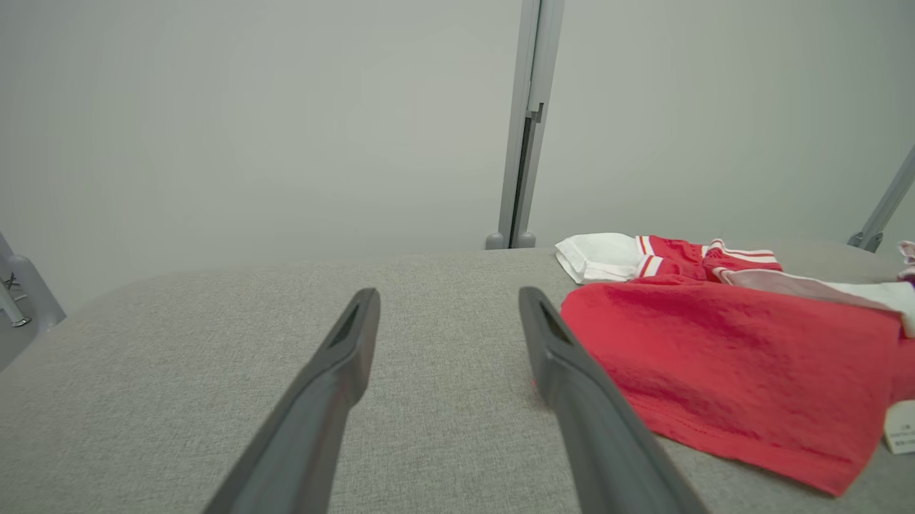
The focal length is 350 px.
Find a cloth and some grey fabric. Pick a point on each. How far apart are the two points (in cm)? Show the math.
Cloth: at (754, 372), depth ≈ 21.4 cm
Grey fabric: at (141, 391), depth ≈ 23.5 cm
Difference in the image plane ≈ 40.8 cm
Depth difference = 23.5 - 21.4 = 2.1 cm
Total distance = √(difference in the image plane² + depth difference²) = √(40.8² + 2.1²) = 40.9 cm
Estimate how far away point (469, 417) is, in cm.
22.1
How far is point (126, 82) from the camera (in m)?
0.523
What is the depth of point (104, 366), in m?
0.257
